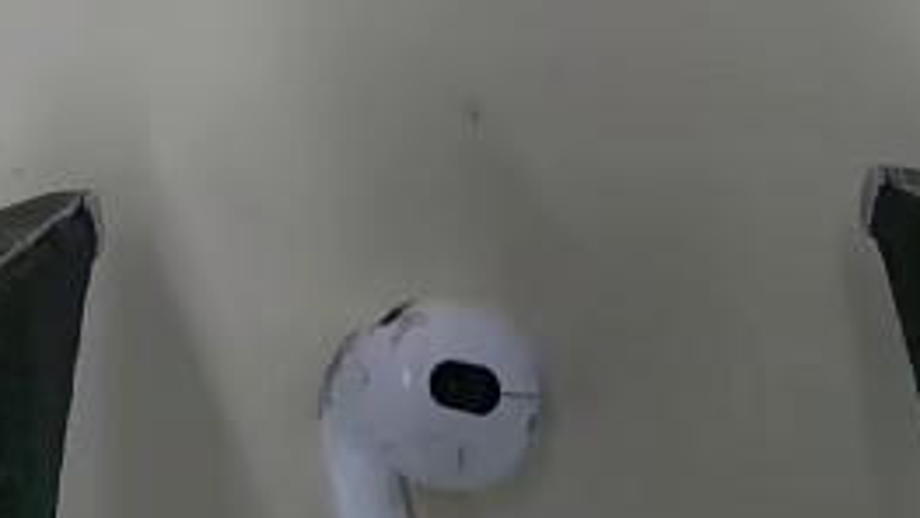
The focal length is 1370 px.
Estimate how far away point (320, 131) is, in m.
0.116
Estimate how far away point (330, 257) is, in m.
0.118
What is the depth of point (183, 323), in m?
0.119
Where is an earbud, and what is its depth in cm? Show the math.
Location: (432, 390)
Opposite edges: (323, 393), (460, 489)
Size in pixels = sqrt((460 - 323)^2 + (489 - 393)^2) = 167 px
Physical size: about 1.5 cm
Depth = focal length * physical size / size in pixels = 1370 * 1.5 / 167 = 12.3 cm
